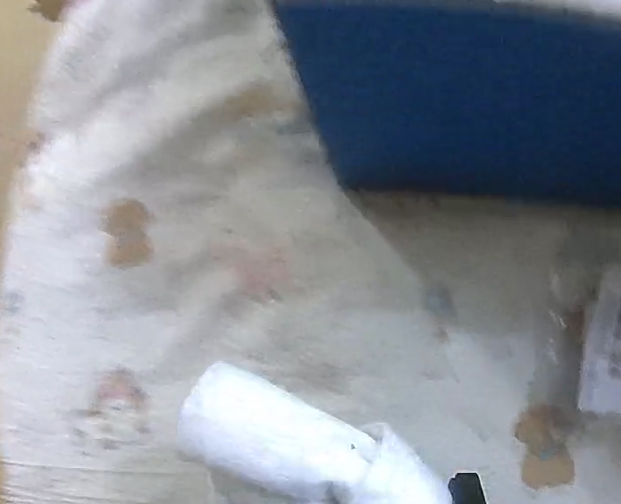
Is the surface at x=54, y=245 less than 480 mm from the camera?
Yes
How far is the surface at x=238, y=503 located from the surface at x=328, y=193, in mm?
Around 134 mm
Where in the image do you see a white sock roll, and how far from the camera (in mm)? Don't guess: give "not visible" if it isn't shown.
x=334, y=478, 103 mm
